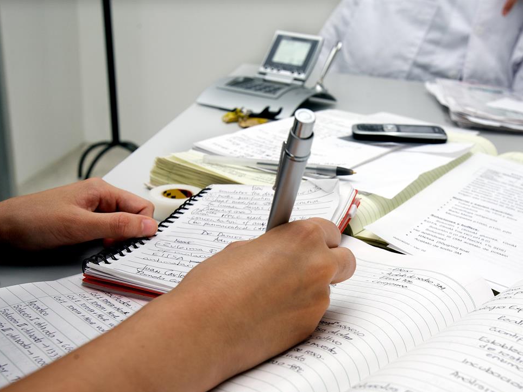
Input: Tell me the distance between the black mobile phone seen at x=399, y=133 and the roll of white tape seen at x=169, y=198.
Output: Looks like 255 mm.
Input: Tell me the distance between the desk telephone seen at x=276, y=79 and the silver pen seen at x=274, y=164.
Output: Looks like 369 mm.
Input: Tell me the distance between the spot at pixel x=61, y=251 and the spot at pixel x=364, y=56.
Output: Looks like 784 mm.
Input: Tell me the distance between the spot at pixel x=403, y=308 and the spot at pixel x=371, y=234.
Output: Looks like 117 mm.
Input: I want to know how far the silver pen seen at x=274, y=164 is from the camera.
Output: Close to 603 mm.
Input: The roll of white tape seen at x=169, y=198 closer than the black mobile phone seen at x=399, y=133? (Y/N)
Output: Y.
